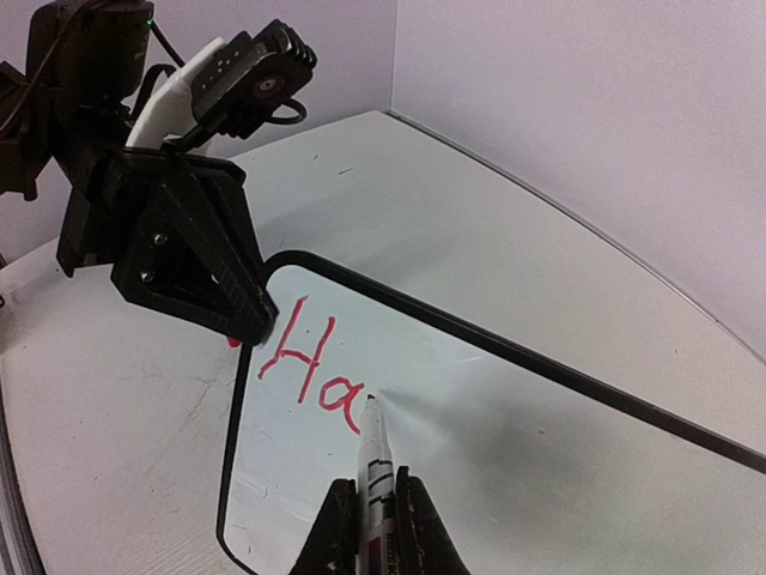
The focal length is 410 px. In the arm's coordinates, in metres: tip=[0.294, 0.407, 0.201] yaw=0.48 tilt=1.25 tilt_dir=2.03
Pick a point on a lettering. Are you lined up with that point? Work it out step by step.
Lettering: pixel (309, 365)
Going straight down, the gripper lands at: (365, 574)
Gap right in the image ≈ -0.026 m
Gap up in the image ≈ 0.064 m
Image right, in the arm's axes = (cos(yaw), sin(yaw)) = (cos(0.48), sin(0.48)) = (0.887, 0.462)
Image up, in the arm's axes = (-sin(yaw), cos(yaw)) = (-0.462, 0.887)
Move = gap right * image right + gap up * image up = -0.026 * (0.887, 0.462) + 0.064 * (-0.462, 0.887) = (-0.053, 0.045) m
Goal = tip + move = (0.294, 0.407) + (-0.053, 0.045) = (0.241, 0.452) m
Distance to move = sqrt((-0.053)^2 + 0.045^2) = 0.070 m
Lined up (within 0.02 m)? 0.070 >= 0.02, so no
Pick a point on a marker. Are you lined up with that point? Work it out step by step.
Marker: pixel (372, 433)
Going straight down, the gripper lands at: (365, 574)
Gap right in the image ≈ -0.002 m
Gap up in the image ≈ 0.025 m
Image right, in the arm's axes = (cos(yaw), sin(yaw)) = (cos(0.48), sin(0.48)) = (0.887, 0.462)
Image up, in the arm's axes = (-sin(yaw), cos(yaw)) = (-0.462, 0.887)
Move = gap right * image right + gap up * image up = -0.002 * (0.887, 0.462) + 0.025 * (-0.462, 0.887) = (-0.013, 0.021) m
Goal = tip + move = (0.294, 0.407) + (-0.013, 0.021) = (0.281, 0.428) m
Distance to move = sqrt((-0.013)^2 + 0.021^2) = 0.025 m
Lined up (within 0.02 m)? 0.025 >= 0.02, so no
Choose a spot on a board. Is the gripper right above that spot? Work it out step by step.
Board: pixel (539, 455)
Going straight down, the gripper lands at: (365, 574)
Gap right in the image ≈ 0.056 m
Gap up in the image ≈ 0.019 m
Image right, in the arm's axes = (cos(yaw), sin(yaw)) = (cos(0.48), sin(0.48)) = (0.887, 0.462)
Image up, in the arm's axes = (-sin(yaw), cos(yaw)) = (-0.462, 0.887)
Move = gap right * image right + gap up * image up = 0.056 * (0.887, 0.462) + 0.019 * (-0.462, 0.887) = (0.041, 0.043) m
Goal = tip + move = (0.294, 0.407) + (0.041, 0.043) = (0.335, 0.450) m
Distance to move = sqrt(0.041^2 + 0.043^2) = 0.059 m
Lined up (within 0.02 m)? 0.059 >= 0.02, so no
